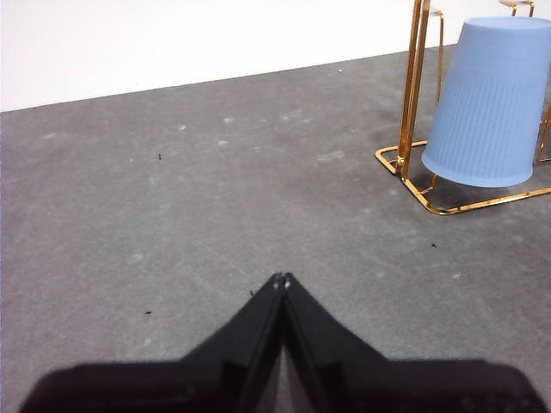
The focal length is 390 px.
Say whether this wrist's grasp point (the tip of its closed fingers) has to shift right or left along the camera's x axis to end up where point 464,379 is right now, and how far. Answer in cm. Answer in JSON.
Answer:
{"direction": "right", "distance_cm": 2.5}

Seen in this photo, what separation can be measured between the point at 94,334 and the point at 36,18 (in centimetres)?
55.0

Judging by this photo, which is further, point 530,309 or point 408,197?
point 408,197

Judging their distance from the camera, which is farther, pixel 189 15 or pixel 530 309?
pixel 189 15

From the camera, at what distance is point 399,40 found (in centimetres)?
75.5

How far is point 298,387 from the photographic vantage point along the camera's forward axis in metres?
0.10

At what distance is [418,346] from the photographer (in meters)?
0.24

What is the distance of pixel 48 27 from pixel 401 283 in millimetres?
636

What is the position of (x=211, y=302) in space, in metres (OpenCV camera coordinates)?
(-0.050, 0.067, 0.276)

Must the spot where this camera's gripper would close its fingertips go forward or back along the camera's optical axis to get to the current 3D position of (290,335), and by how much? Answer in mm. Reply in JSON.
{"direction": "back", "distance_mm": 30}

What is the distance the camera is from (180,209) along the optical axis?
0.37 metres

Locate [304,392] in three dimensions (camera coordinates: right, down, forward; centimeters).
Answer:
(0.5, 4.2, 8.8)

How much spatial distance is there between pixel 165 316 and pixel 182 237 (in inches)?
3.29

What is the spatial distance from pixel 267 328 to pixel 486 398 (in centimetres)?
5.3

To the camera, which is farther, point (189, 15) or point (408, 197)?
point (189, 15)

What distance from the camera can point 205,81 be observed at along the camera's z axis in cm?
69.9

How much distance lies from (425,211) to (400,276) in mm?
86

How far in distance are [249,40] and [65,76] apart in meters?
0.31

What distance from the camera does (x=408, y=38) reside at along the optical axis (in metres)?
0.76

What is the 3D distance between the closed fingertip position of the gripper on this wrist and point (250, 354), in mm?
53

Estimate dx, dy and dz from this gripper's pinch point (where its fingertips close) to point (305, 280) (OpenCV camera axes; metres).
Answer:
(0.017, 0.027, 0.155)

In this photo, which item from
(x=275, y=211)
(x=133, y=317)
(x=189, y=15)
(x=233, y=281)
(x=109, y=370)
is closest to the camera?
(x=109, y=370)

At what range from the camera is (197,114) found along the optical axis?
0.57m

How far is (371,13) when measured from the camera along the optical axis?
2.342 ft

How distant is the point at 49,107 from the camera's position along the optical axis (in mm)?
637

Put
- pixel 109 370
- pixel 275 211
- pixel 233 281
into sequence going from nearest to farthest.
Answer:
pixel 109 370 → pixel 233 281 → pixel 275 211

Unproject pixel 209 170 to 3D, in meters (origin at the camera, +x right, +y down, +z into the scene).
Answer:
(-0.080, -0.040, 0.430)
